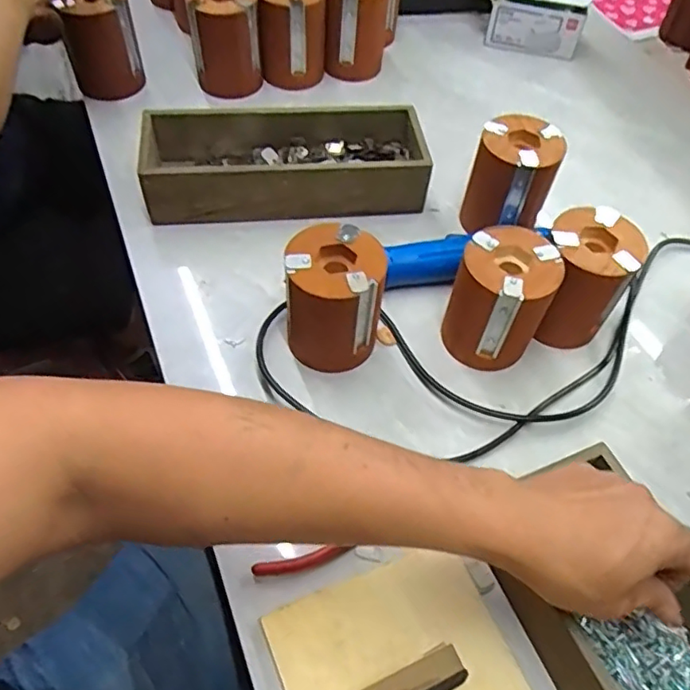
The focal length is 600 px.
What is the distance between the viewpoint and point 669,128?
2.539 feet

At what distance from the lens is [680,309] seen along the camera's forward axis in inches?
22.96

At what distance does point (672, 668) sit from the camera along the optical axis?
370 millimetres

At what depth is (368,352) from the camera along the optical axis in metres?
0.53

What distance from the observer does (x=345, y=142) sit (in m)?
0.66

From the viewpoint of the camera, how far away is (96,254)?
82.2 centimetres

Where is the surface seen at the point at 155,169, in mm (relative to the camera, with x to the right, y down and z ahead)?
(-175, -161, 565)

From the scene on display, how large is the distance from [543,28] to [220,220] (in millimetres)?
516

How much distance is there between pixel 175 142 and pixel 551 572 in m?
0.55

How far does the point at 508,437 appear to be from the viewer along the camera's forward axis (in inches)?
19.01

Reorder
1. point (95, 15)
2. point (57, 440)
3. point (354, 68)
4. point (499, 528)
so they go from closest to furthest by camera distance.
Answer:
point (57, 440), point (499, 528), point (95, 15), point (354, 68)

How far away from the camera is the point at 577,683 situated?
338mm

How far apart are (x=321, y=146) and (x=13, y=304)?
483 mm

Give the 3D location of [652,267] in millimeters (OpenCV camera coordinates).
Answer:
(312, -78, 605)

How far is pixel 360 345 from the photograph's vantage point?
509mm

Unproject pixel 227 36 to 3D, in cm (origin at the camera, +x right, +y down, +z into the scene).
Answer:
(-12.9, -33.9, 68.0)

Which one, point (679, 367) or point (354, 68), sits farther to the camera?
point (354, 68)

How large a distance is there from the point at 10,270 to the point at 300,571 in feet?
2.02

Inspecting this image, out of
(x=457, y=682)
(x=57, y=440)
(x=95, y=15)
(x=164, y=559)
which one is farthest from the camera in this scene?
(x=95, y=15)

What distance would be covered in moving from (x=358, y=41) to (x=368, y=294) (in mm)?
428

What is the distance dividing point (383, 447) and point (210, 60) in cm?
57.3

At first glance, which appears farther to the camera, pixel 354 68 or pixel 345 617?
pixel 354 68

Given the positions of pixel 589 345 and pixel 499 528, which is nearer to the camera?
pixel 499 528
